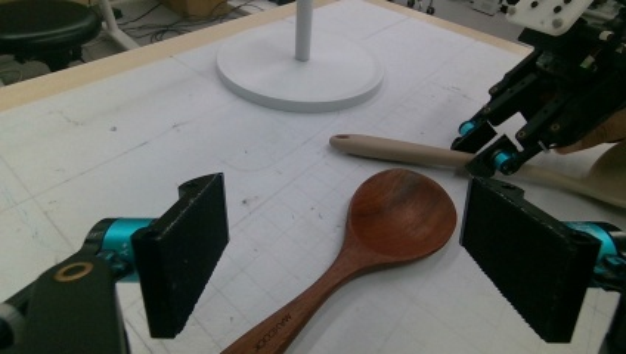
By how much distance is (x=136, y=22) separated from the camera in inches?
74.86

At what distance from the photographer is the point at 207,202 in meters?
0.09

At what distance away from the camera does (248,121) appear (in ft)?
1.05

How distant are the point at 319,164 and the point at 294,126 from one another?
5.9 cm

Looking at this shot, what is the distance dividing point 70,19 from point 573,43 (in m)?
1.17

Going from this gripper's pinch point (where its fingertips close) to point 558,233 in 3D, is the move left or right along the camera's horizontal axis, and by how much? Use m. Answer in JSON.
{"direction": "right", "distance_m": 0.042}

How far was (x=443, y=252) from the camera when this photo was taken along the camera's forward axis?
232mm

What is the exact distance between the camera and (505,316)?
0.665 ft

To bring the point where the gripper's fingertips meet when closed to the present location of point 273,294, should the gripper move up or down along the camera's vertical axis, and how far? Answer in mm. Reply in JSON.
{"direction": "down", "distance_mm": 66}

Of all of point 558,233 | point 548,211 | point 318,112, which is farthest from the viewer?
point 318,112

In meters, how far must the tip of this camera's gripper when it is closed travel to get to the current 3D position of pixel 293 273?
0.12

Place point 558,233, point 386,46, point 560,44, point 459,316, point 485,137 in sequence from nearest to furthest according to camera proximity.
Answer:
1. point 558,233
2. point 459,316
3. point 560,44
4. point 485,137
5. point 386,46

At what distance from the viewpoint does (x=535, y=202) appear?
27.7 centimetres

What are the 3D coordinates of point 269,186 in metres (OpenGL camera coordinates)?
(-0.036, -0.008, -0.263)

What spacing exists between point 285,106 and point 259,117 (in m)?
0.03

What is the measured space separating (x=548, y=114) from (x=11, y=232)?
1.288ft

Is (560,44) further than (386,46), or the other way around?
(386,46)

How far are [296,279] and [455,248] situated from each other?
0.392 feet

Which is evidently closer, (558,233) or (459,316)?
(558,233)

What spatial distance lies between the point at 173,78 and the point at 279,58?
0.13m

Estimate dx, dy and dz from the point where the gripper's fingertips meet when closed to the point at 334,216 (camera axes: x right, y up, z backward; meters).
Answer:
(0.007, -0.023, -0.134)

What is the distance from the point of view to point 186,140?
29.3 centimetres

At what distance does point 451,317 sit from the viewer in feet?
0.65

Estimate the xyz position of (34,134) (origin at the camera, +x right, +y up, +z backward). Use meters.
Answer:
(-0.247, 0.037, -0.282)

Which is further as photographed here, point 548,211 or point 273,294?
point 548,211

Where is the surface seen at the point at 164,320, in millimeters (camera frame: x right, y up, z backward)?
(-32, -31, -70)

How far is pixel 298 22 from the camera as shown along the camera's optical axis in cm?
36.8
